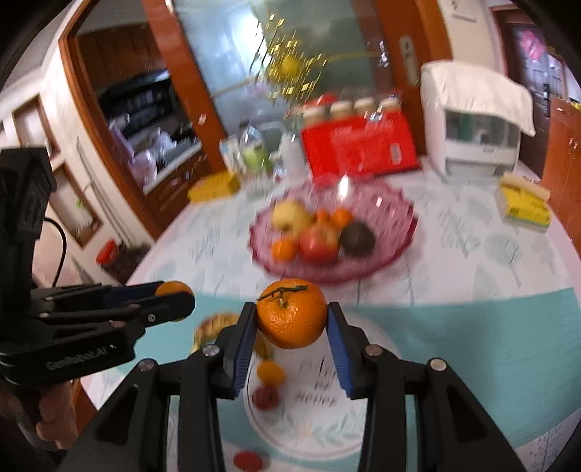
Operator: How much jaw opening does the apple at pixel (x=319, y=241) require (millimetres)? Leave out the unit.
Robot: 62
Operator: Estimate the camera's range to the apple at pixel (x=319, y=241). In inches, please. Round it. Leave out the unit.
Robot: 13
